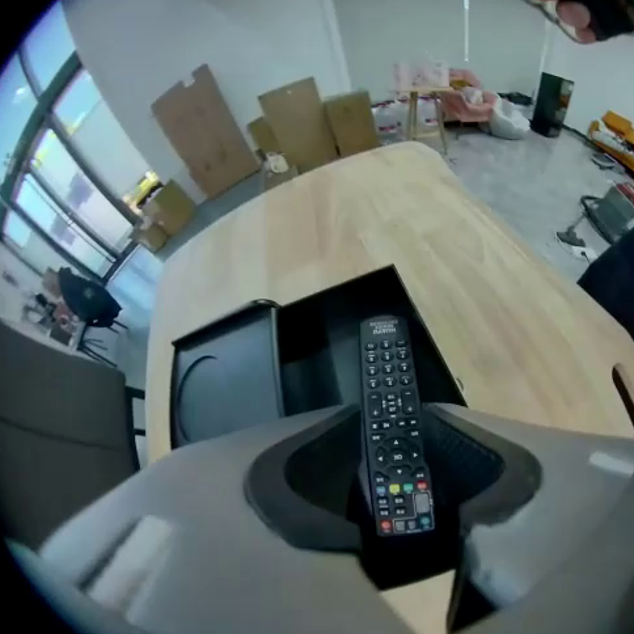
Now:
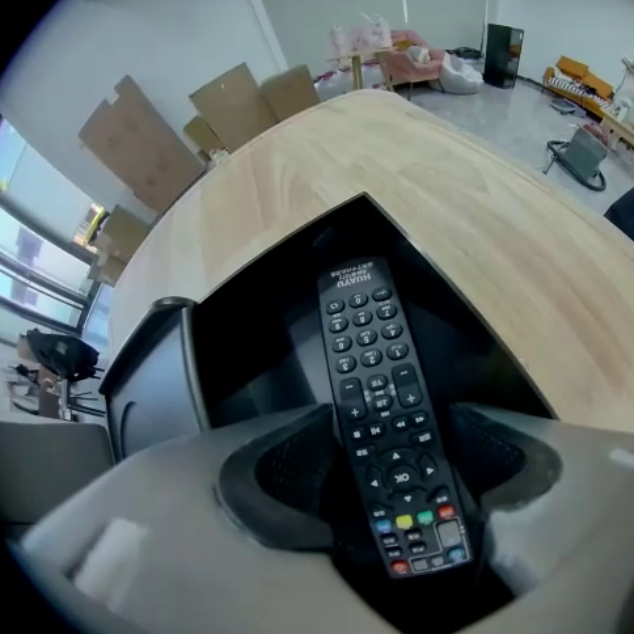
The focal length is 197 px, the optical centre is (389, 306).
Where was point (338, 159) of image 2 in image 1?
[381, 213]
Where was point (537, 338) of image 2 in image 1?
[490, 375]
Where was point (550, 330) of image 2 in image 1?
[502, 372]
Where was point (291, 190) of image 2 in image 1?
[342, 232]
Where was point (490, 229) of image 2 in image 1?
[476, 293]
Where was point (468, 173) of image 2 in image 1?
[474, 245]
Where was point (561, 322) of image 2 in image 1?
[512, 368]
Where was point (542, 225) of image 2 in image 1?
[520, 295]
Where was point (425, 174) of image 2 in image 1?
[441, 242]
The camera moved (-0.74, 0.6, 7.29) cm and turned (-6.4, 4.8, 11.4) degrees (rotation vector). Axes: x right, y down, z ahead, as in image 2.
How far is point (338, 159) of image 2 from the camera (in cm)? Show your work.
In image 1: (381, 213)
Lens distortion: too large to triangulate
Estimated depth ≈ 19.9 cm
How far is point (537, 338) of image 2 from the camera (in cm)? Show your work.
In image 1: (490, 375)
Lens distortion: too large to triangulate
Estimated depth ≈ 11.3 cm
